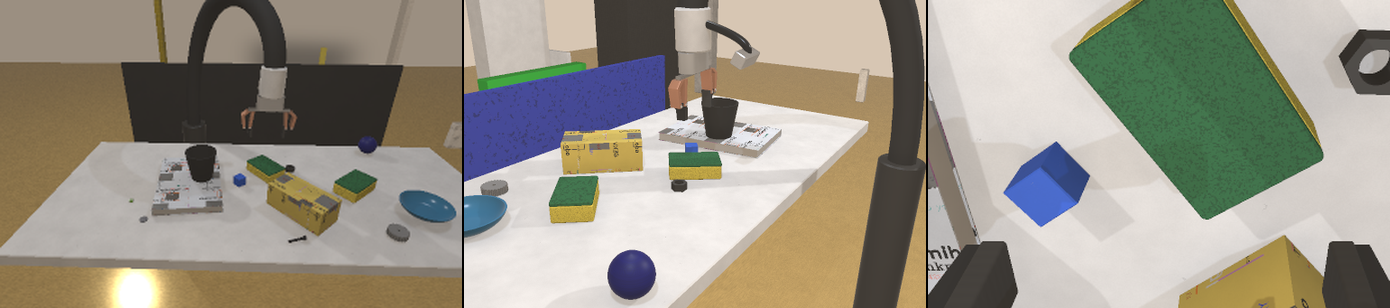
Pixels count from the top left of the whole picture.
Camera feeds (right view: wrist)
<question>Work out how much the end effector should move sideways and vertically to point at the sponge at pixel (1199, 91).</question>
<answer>0.006 metres right, 0.009 metres up</answer>
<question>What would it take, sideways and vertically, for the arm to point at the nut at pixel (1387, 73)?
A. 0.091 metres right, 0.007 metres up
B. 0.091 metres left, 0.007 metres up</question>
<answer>A.</answer>
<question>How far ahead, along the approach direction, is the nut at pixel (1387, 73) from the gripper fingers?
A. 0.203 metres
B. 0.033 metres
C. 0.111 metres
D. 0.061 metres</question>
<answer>C.</answer>
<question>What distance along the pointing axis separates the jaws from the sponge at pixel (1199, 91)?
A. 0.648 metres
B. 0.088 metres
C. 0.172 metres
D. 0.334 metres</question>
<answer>B.</answer>
